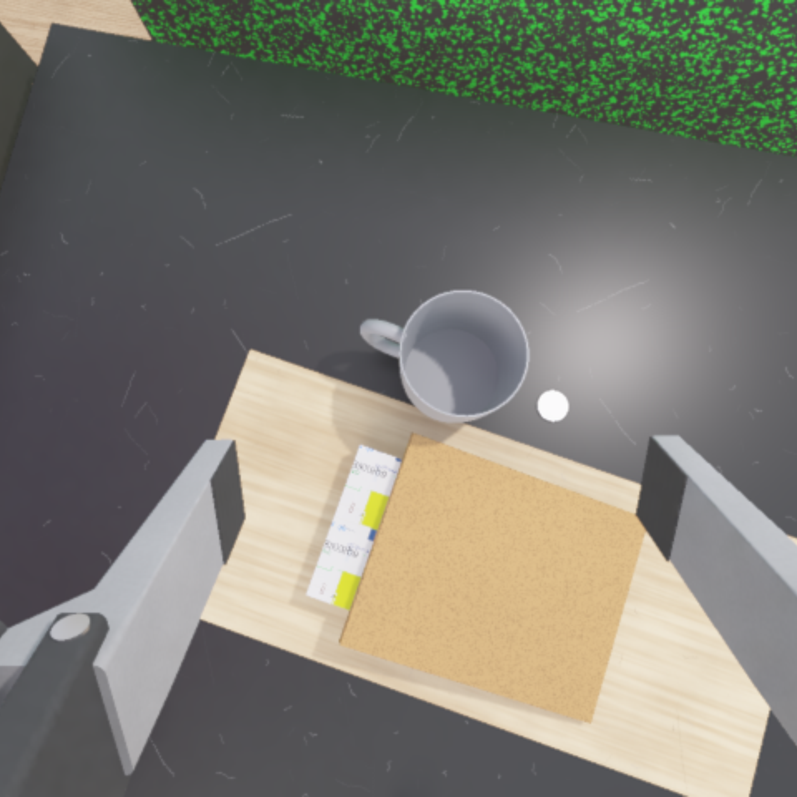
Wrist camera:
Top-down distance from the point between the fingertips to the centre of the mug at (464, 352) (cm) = 8.8 cm
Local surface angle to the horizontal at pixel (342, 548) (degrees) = 0°
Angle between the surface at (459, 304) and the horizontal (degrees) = 89°
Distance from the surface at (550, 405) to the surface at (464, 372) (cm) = 7.5 cm
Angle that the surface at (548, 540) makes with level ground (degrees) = 9°
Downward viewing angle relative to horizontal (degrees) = 82°
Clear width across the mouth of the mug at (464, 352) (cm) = 8.2 cm
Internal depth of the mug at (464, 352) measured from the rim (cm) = 8.0 cm
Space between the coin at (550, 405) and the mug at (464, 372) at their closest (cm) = 3.6 cm
